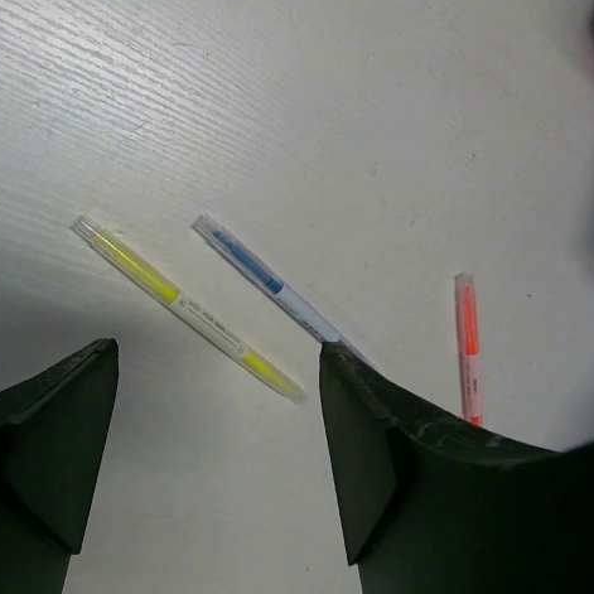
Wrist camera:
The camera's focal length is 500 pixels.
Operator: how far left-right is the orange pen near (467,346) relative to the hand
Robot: Right 15.4 centimeters
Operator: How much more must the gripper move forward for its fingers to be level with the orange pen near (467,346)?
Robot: About 9.5 centimeters
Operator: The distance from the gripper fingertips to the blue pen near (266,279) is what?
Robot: About 10.2 centimeters
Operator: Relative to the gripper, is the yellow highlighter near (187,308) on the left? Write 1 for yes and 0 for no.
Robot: 1
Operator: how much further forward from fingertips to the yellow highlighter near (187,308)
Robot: About 6.4 centimeters
